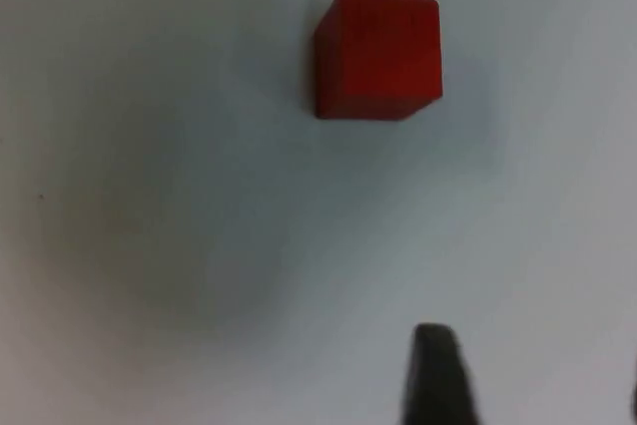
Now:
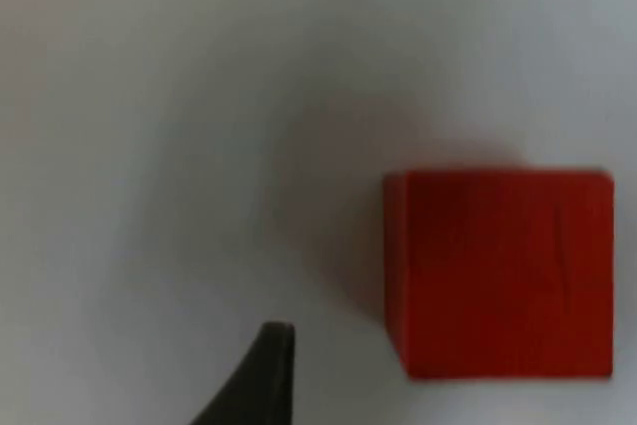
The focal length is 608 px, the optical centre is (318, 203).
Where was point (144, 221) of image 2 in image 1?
[168, 39]
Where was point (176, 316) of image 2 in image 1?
[189, 100]
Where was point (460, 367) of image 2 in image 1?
[371, 85]
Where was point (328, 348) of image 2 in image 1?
[283, 126]
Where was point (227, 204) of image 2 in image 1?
[221, 34]
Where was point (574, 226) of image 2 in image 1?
[422, 20]
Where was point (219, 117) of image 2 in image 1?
out of view
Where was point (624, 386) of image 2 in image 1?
[448, 154]
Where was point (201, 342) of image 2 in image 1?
[205, 118]
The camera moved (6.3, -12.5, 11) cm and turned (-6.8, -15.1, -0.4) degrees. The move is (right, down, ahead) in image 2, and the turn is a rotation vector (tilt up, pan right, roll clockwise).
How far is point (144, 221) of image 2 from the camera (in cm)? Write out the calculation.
Same point in image 1: (168, 39)
Lens distortion: small
With the camera's turn undone = (168, 39) rotated by (6.8, 15.1, 0.4) degrees = (330, -36)
Parallax in y = -36 - 221 = -257 px
Pixels from centre = -36 - 203 = -239 px
Depth = (focal length · move down - pixels from centre · move ahead) / parallax = (608 · (-12.5) - (-239) · 11) / (-257) = (-7600 - (-2629)) / (-257) = -4971 / (-257) = 19.3 cm
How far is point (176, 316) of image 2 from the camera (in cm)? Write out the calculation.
Same point in image 1: (189, 100)
Lens distortion: small
With the camera's turn undone = (189, 100) rotated by (6.8, 15.1, 0.4) degrees = (351, 26)
Parallax in y = 26 - 316 = -290 px
Pixels from centre = 26 - 203 = -177 px
Depth = (focal length · move down - pixels from centre · move ahead) / parallax = (608 · (-12.5) - (-177) · 11) / (-290) = (-7600 - (-1947)) / (-290) = -5653 / (-290) = 19.5 cm
